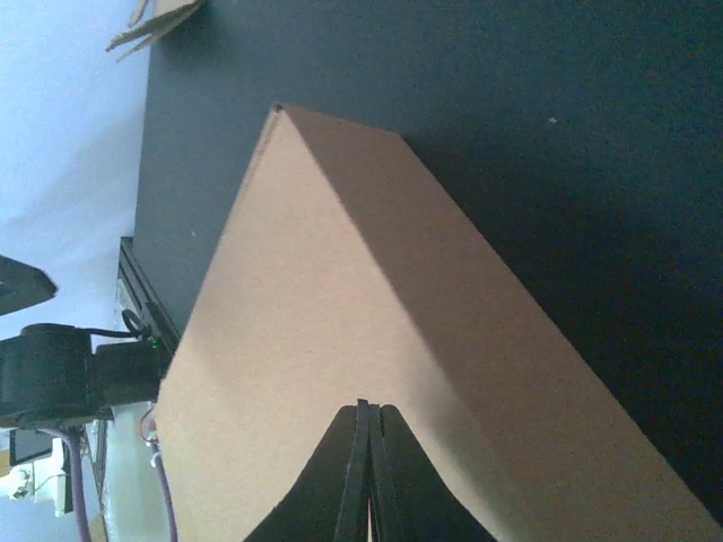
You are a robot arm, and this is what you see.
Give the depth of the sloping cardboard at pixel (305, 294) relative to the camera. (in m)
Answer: 0.142 meters from the camera.
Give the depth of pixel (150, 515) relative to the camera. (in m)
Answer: 0.537 meters from the camera.
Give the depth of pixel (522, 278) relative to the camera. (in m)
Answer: 0.149 meters from the camera.
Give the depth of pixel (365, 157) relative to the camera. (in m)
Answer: 0.159 meters from the camera.
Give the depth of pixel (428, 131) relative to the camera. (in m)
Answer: 0.182 meters from the camera.
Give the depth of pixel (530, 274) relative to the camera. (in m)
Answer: 0.146 meters from the camera.
